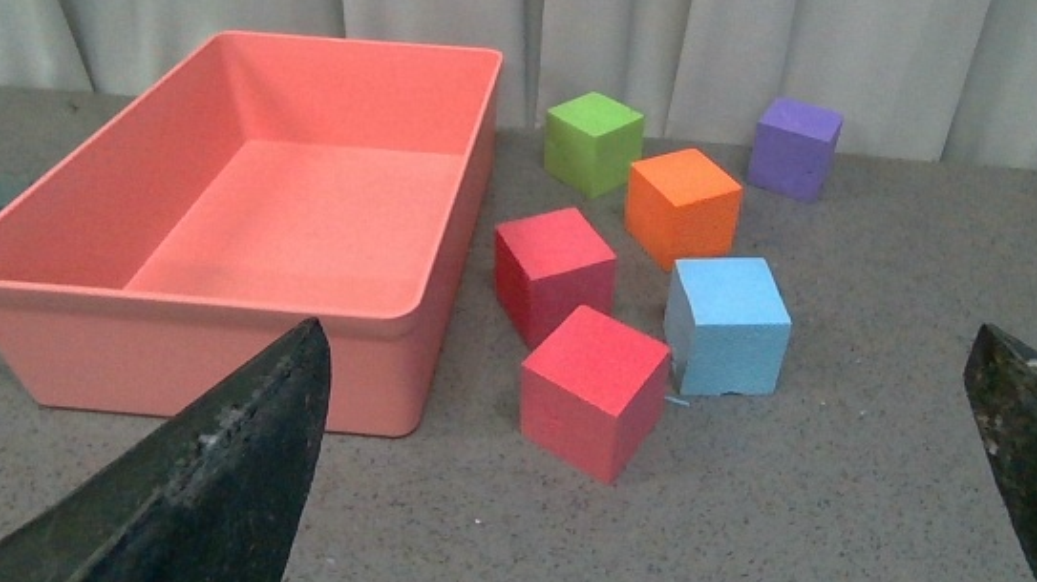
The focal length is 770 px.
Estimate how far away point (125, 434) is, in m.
0.42
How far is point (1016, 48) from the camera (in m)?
0.67
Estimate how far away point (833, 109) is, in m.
0.71
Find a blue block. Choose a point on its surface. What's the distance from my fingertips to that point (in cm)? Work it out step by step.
Where the fingertips would meet: at (648, 347), depth ≈ 10.2 cm
Blue block: at (728, 323), depth ≈ 43.2 cm
Ahead = object depth - fingertip depth = 43.2 - 10.2 = 33.0 cm
Right of the fingertips ≈ 7.9 cm
Down from the fingertips ≈ 4.6 cm
Total distance = sqrt(ahead^2 + right^2 + down^2) = sqrt(33.0^2 + 7.9^2 + 4.6^2) = 34.2 cm
